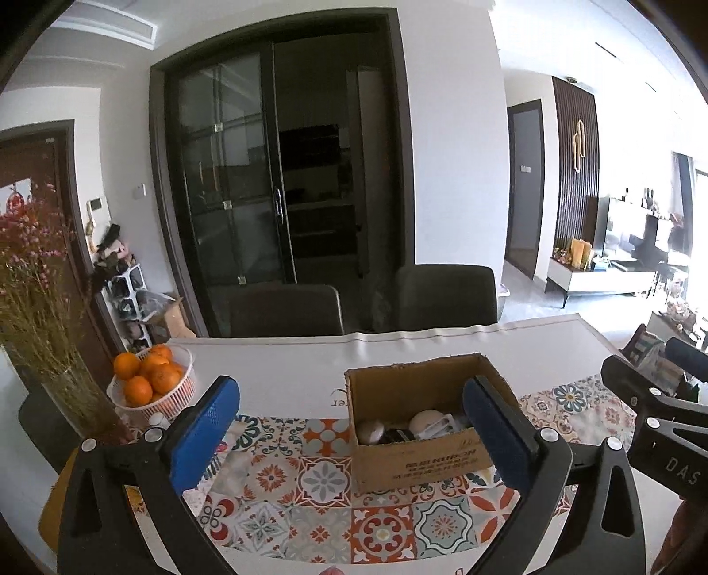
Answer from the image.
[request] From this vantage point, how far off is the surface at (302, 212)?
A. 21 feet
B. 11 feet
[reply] B
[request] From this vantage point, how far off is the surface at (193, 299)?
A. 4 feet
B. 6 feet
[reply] B
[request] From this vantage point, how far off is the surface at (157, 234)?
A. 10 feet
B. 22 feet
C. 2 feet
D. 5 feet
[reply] D
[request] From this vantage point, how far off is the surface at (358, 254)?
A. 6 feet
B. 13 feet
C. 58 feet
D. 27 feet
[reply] A
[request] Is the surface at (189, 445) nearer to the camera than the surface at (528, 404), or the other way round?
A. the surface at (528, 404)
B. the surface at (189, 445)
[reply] B
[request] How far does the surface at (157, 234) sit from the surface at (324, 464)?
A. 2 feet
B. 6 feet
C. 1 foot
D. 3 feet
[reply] B
